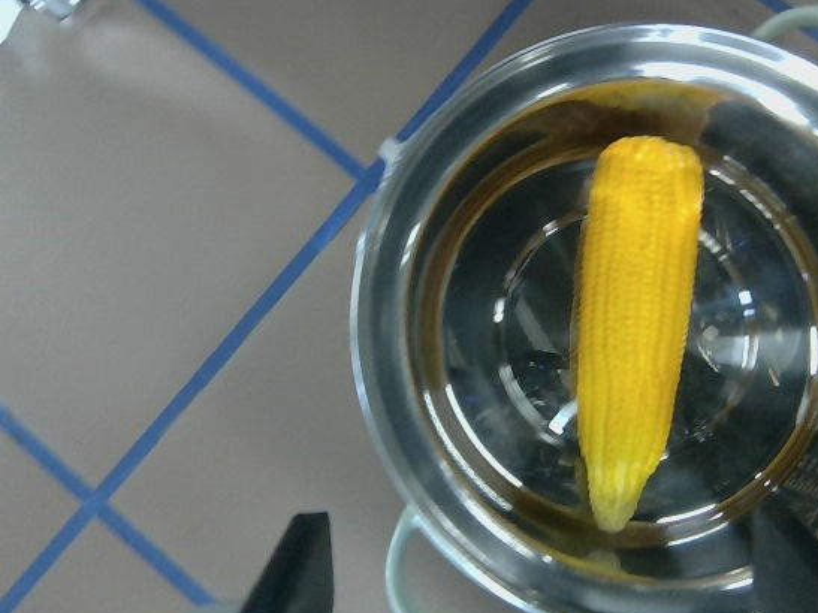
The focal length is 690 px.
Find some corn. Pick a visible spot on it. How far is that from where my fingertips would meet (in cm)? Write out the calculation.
Where the fingertips would meet: pixel (536, 525), depth ≈ 16.0 cm
Corn: pixel (639, 241), depth ≈ 29.4 cm
Ahead = object depth - fingertip depth = 29.4 - 16.0 = 13.4 cm
Right of the fingertips ≈ 5.4 cm
Down from the fingertips ≈ -7.2 cm
Total distance = √(ahead² + right² + down²) = √(13.4² + 5.4² + (-7.2)²) = 16.1 cm
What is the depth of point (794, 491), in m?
0.295
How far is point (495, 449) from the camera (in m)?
0.329
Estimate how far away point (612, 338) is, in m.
0.291
